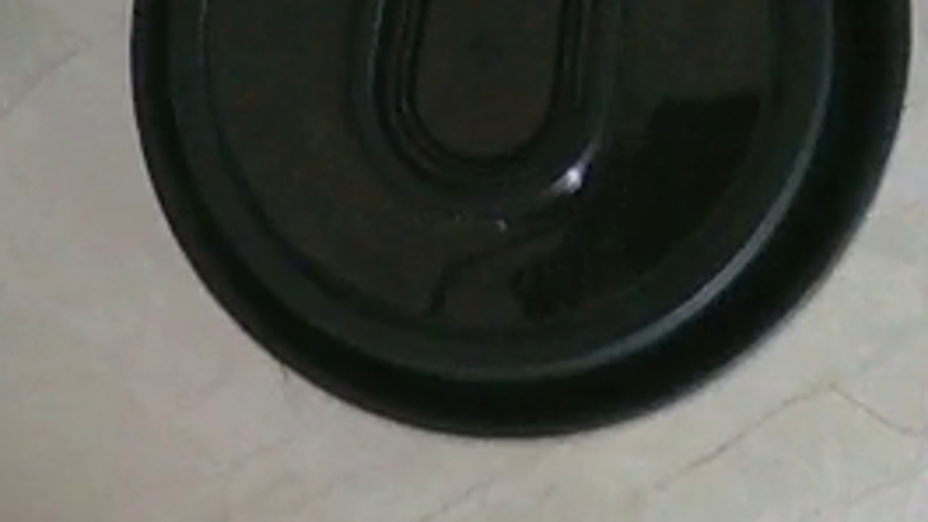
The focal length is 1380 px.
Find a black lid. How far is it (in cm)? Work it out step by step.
Position in the image: (523, 33)
Endpoints: (134, 38), (905, 38)
Apparent size = 905 - 134 = 771 px
Real size ≈ 8.5 cm
Depth = focal length × real size / apparent size = 1380 × 8.5 / 771 = 15.2 cm
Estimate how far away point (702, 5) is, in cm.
13.9
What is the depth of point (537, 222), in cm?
14.7
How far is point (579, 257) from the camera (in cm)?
14.7
